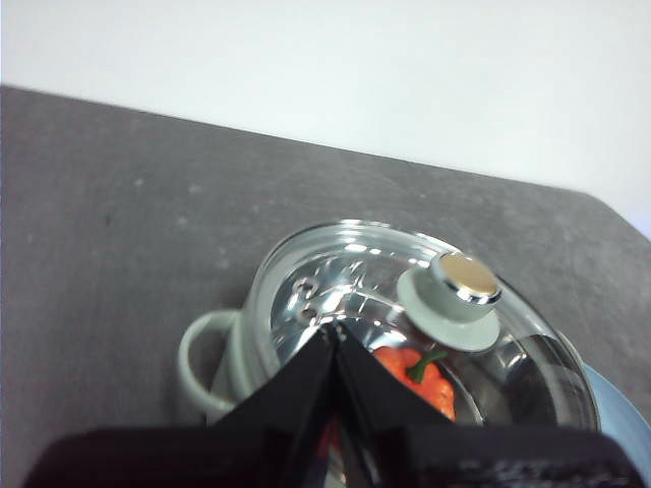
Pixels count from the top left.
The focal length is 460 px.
Does the pumpkin at (417, 374) appear on the left or right relative to the tool tip? right
camera to the pumpkin at (417, 374) distance pls 321 millimetres
In this camera frame, is the pumpkin at (417, 374) above or below where the gripper is pointing, i.e. should it move up or down? down
